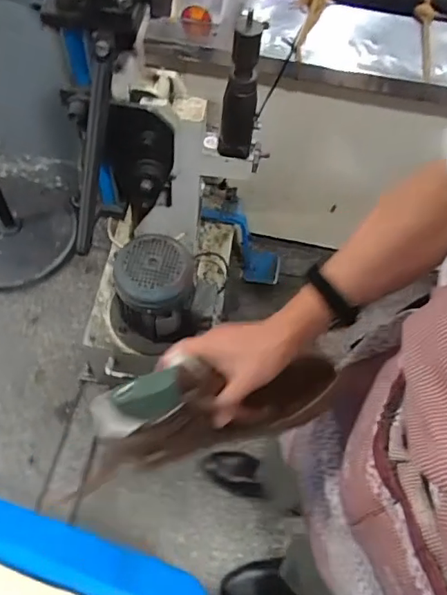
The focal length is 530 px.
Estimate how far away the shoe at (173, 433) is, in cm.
56.2
